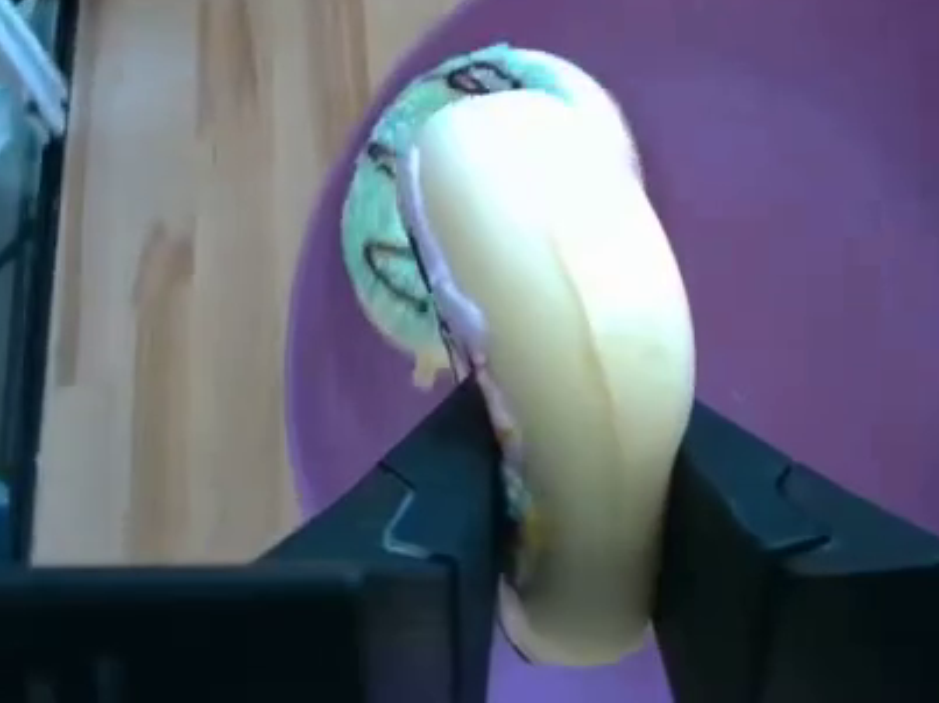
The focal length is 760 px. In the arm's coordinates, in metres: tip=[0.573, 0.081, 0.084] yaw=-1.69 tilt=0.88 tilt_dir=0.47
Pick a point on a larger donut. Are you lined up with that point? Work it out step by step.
Larger donut: pixel (544, 378)
Going straight down, the gripper lands at: (736, 461)
Error right in the image: about 0.013 m (measured in the arm's xy plane; from this camera angle, the point appears left of the landing spot)
Error up in the image: about -0.001 m
Image right, in the arm's axes = (cos(yaw), sin(yaw)) = (cos(-1.69), sin(-1.69)) = (-0.119, -0.993)
Image up, in the arm's axes = (-sin(yaw), cos(yaw)) = (0.993, -0.119)
Move = error right * image right + error up * image up = 0.013 * (-0.119, -0.993) + (-0.001) * (0.993, -0.119) = (-0.003, -0.013) m
New position = tip + move = (0.573, 0.081) + (-0.003, -0.013) = (0.570, 0.068) m
Distance to move = sqrt((-0.003)^2 + (-0.013)^2) = 0.013 m
Lined up (within 0.02 m)? 0.013 < 0.02, so yes
